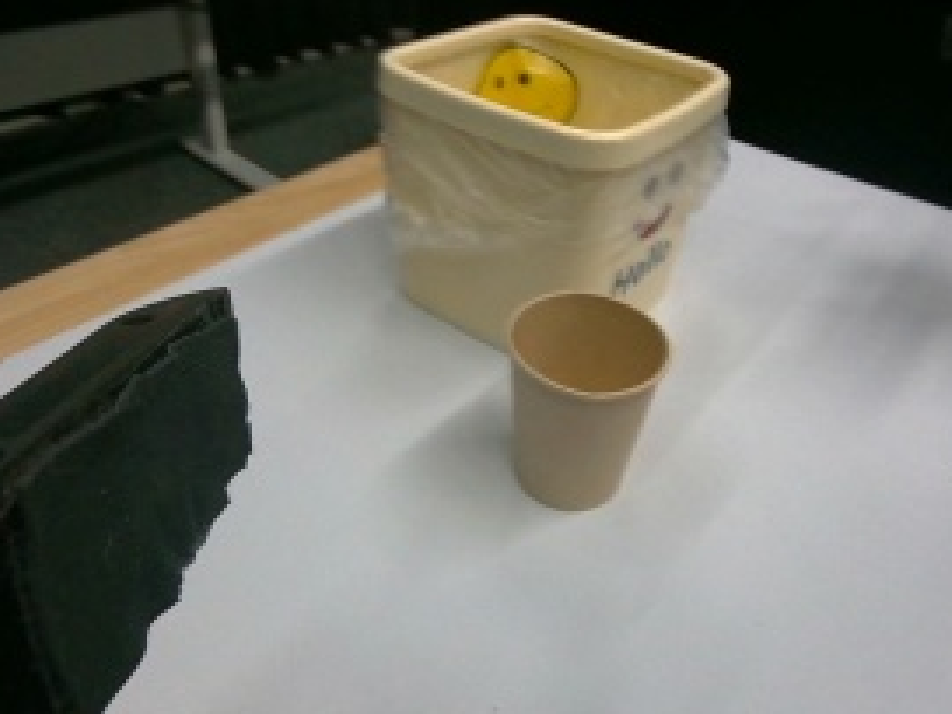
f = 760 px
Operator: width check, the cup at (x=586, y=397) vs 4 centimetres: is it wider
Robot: yes
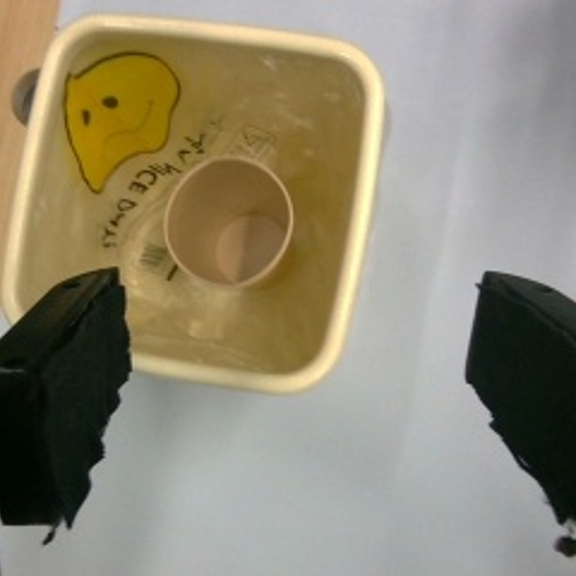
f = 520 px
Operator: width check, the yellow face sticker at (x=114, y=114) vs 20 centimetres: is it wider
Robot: no
